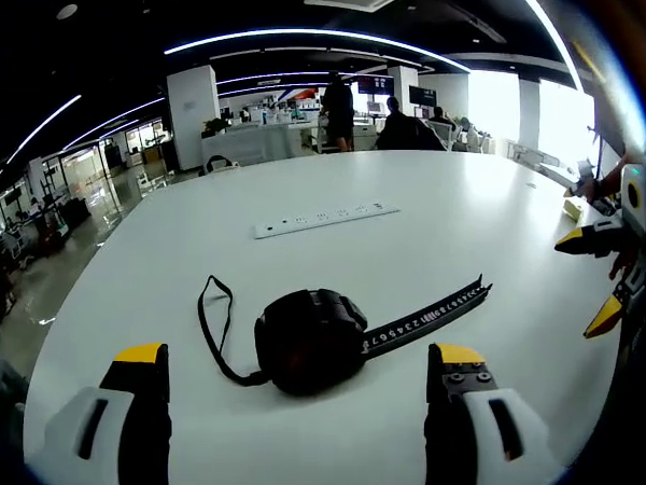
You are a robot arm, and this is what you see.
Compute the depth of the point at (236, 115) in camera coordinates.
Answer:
around 488.5 cm
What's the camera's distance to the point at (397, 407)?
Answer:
around 14.8 cm
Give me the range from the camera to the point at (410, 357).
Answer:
around 19.0 cm
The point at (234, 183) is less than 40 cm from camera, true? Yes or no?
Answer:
no
